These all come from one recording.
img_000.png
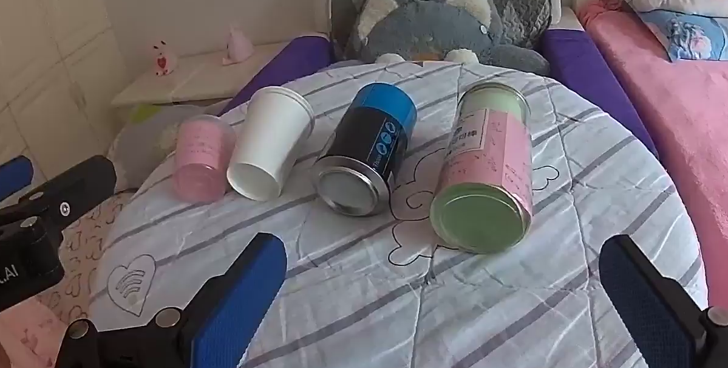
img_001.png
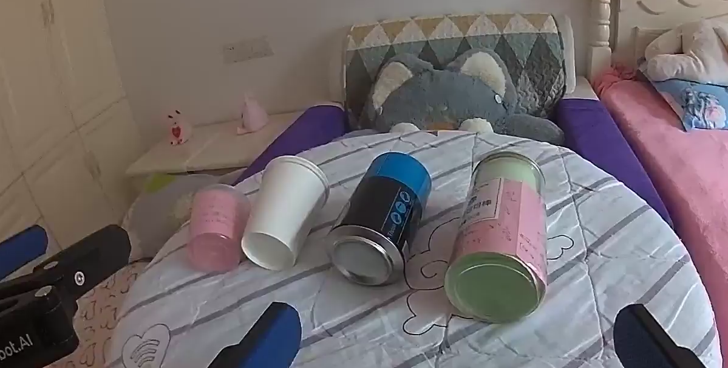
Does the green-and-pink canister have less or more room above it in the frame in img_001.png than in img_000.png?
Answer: More
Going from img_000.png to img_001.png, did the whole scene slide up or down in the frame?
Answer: Down
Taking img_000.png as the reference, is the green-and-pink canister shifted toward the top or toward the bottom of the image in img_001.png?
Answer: Toward the bottom
